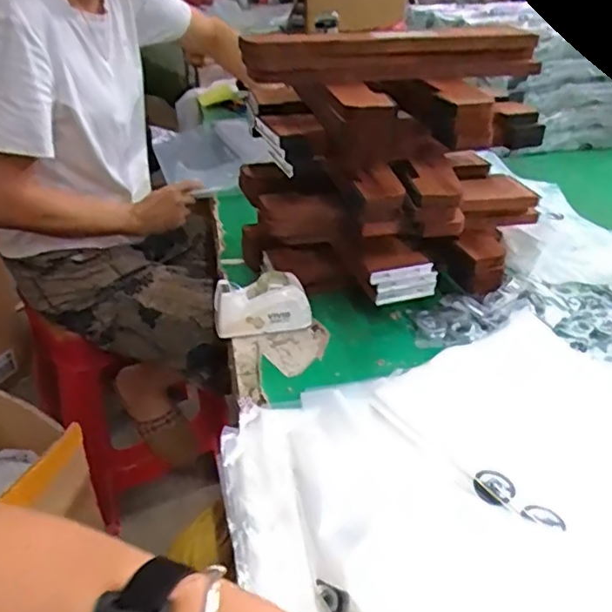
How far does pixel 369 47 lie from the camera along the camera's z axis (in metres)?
0.772

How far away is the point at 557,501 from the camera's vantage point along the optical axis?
1.687 feet

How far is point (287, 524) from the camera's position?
0.507 meters

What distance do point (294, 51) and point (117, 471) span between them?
36.41 inches

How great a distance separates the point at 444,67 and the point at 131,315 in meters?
0.637

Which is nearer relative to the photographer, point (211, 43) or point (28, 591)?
point (28, 591)

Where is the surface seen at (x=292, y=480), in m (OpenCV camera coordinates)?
(-0.012, 0.152, 0.546)

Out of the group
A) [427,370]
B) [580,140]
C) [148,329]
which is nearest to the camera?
[427,370]

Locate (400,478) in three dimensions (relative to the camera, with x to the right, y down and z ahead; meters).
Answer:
(0.079, 0.146, 0.528)

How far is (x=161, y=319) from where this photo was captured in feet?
3.519

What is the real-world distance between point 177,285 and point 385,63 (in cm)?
50.9

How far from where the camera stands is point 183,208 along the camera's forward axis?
1121 mm

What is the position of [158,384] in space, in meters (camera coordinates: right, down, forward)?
(-0.293, 0.155, 1.233)

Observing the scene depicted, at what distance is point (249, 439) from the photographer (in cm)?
60.3

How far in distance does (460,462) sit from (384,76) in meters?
0.504

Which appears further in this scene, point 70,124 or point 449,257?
point 70,124

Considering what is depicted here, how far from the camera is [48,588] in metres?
0.300

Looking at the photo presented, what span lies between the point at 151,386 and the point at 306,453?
29.39 inches

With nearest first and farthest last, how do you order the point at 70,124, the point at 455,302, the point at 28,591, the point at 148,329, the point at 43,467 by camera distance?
1. the point at 28,591
2. the point at 43,467
3. the point at 455,302
4. the point at 70,124
5. the point at 148,329

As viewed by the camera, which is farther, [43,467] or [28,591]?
[43,467]

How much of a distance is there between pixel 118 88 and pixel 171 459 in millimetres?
743

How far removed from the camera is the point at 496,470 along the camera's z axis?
1.767ft

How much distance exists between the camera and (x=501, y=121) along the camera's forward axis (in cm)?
80.6
